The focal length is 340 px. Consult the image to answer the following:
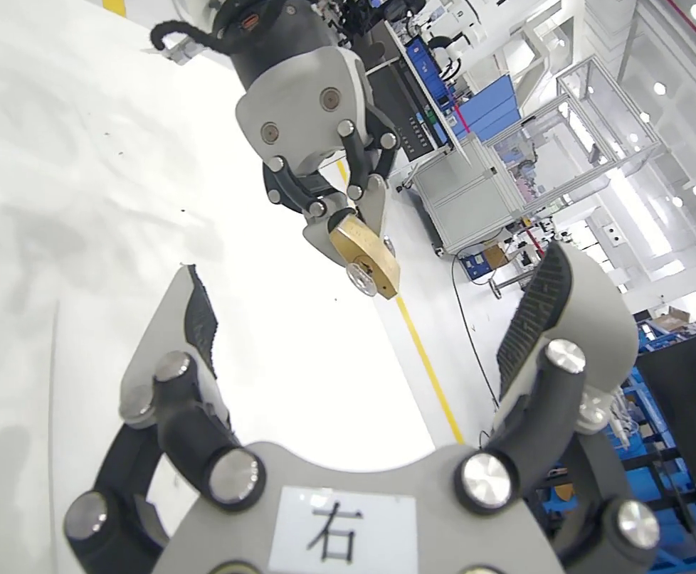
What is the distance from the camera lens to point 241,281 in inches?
14.65

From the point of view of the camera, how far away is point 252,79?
0.578 ft

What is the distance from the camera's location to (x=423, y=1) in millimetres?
3545

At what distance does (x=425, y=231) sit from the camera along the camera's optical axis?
344.6 centimetres

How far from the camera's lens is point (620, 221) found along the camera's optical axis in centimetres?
537.3

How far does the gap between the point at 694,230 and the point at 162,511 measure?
7.266 meters

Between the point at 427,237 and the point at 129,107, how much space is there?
325.6cm

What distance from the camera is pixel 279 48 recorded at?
0.165 m

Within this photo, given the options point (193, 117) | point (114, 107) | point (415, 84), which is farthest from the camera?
point (415, 84)

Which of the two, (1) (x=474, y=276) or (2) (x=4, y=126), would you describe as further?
(1) (x=474, y=276)

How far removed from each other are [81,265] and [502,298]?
5.025 meters

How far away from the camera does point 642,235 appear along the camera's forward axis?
5245mm

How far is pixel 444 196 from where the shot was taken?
3300mm

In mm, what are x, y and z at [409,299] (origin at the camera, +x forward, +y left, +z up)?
(2462, -461, -91)

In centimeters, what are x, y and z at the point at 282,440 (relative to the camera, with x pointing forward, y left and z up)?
(33.4, 6.0, -14.5)

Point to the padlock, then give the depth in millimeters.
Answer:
(369, 253), 177 millimeters

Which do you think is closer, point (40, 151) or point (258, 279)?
point (40, 151)

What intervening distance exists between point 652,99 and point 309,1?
25.170ft
